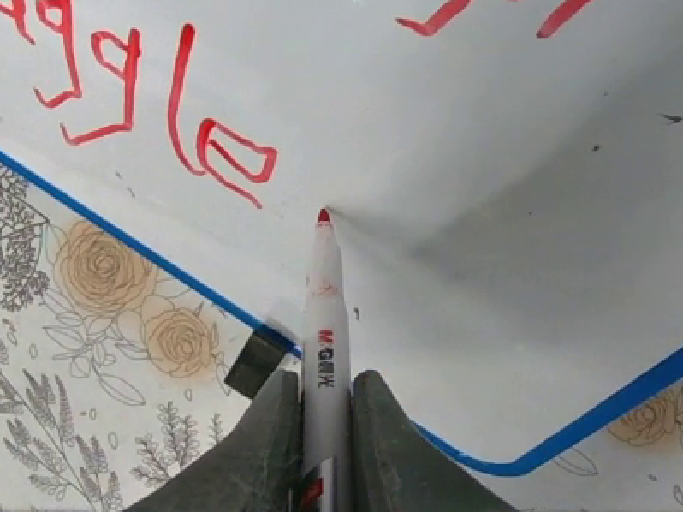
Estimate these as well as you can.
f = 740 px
> I'm checking: the point at (574, 225) further than 90 mm from the camera?
yes
> Tell me if the marker near (324, 305) is farther away than the point at (76, 12).
no
> which of the point at (504, 293) and the point at (379, 456) does the camera see from farther away
point at (504, 293)
> Depth-wise, how much farther is the point at (213, 182) than the point at (324, 93) in millimetres?
45
> Quick check: how far is the marker near (324, 305) from the point at (379, 456) in millimetres?
67
> What depth would a depth sensor at the camera report for the point at (160, 288) in millimetres?
283
